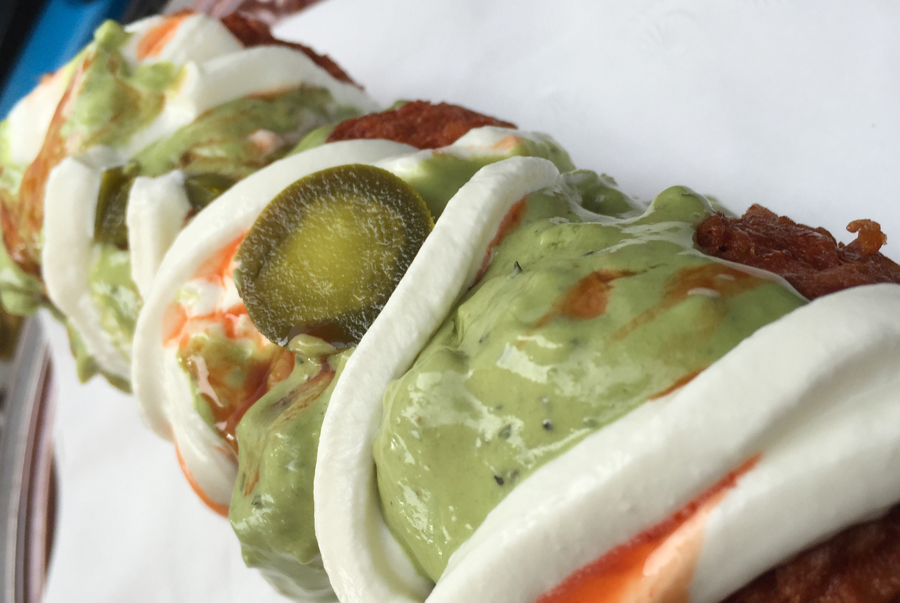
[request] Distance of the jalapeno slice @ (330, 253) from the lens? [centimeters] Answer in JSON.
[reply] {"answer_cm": 12.6}
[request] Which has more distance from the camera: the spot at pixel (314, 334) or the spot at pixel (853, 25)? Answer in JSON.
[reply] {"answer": "spot at pixel (853, 25)"}
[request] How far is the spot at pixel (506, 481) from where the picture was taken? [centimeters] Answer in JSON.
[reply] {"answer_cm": 10.5}
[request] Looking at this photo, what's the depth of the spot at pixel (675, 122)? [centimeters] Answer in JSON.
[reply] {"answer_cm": 17.6}
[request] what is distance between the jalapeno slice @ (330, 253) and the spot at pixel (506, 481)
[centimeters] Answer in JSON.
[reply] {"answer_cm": 3.7}
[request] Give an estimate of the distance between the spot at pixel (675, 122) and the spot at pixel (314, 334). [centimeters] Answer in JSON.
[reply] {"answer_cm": 7.9}
